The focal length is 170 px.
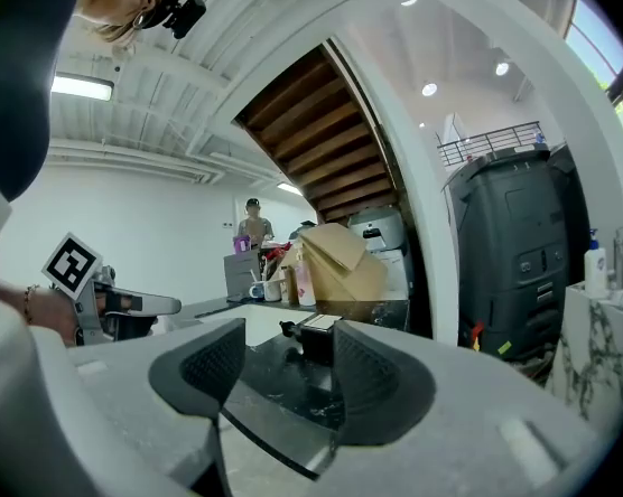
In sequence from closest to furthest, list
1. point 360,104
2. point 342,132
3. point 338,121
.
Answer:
point 360,104
point 338,121
point 342,132

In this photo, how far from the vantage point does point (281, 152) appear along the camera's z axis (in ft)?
6.294

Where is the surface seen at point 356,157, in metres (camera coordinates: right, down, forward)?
(0.560, -1.079, 1.857)

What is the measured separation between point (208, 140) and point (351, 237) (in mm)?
2287

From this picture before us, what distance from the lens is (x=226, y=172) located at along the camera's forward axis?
2472mm

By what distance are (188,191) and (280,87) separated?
2.019 m

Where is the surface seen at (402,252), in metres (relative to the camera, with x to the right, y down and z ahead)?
(0.821, 0.040, 1.455)

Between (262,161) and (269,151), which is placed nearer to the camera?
(269,151)

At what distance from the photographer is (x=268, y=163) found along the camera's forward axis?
2.694 metres

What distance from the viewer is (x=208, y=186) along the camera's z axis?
2476 millimetres

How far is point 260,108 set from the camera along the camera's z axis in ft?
4.831

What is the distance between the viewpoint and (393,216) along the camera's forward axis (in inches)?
59.60

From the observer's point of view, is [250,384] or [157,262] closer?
[250,384]

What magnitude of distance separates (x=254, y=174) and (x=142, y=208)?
1.818m

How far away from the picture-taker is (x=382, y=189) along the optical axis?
2152 mm

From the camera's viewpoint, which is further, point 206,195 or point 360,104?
point 206,195

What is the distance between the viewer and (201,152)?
1950mm

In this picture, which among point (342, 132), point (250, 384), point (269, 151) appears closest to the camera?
point (250, 384)

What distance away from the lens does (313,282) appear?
2.328 feet

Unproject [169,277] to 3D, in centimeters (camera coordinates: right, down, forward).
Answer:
(-189.8, 41.3, 183.1)

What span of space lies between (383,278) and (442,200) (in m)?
0.474

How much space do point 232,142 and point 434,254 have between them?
237.7 cm

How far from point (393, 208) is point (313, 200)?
4.266ft
